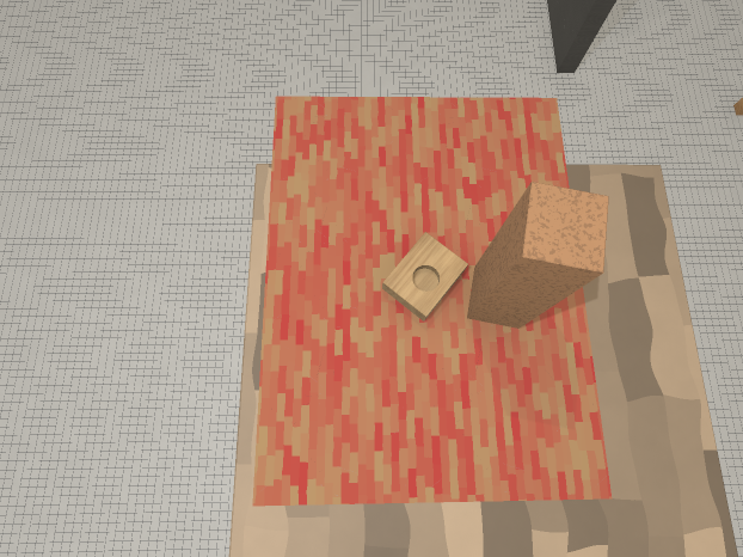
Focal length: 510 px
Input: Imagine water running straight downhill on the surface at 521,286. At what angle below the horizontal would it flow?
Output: 90°
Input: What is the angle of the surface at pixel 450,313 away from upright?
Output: 90°
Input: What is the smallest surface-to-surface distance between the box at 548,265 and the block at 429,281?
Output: 1 centimeter
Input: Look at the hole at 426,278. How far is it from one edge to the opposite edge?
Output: 3 centimeters
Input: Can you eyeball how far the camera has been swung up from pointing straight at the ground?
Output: 16°
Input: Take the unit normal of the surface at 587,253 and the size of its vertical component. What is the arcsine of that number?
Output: 90°
